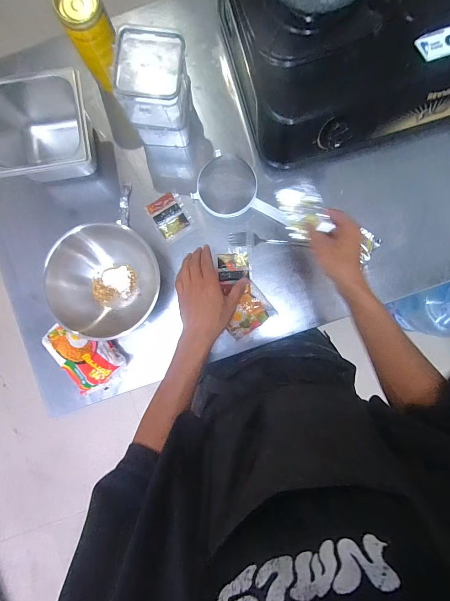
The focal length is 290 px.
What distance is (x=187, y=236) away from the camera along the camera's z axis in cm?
56.0

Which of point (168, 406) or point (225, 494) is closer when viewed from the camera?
point (225, 494)

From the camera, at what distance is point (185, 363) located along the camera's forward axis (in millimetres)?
396

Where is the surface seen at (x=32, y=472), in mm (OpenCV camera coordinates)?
(-1018, 909, 1535)

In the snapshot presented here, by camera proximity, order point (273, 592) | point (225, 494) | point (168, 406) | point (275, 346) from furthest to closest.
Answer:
point (275, 346) → point (168, 406) → point (225, 494) → point (273, 592)

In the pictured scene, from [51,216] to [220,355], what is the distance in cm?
43.2

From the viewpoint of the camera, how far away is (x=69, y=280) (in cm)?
48.6

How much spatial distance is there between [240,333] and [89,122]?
1.654ft

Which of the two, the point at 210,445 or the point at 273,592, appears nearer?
the point at 273,592

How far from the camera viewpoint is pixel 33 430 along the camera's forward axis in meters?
1.54

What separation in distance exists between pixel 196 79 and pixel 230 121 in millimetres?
111

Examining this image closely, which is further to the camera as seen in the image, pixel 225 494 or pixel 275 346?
pixel 275 346

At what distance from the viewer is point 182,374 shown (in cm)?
39.0

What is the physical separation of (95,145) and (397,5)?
0.56 metres

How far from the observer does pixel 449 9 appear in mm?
454

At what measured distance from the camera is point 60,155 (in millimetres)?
610

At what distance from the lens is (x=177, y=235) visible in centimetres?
56.0

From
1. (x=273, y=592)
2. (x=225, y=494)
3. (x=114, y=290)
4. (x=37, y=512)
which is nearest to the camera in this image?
(x=273, y=592)

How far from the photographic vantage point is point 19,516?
4.998ft

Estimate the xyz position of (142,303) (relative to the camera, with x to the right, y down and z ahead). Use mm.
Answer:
(-161, 5, 567)

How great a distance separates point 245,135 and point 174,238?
0.24 meters

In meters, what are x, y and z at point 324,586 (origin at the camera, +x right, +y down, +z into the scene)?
(0.056, 0.159, 0.162)

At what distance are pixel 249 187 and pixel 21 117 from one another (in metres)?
0.45
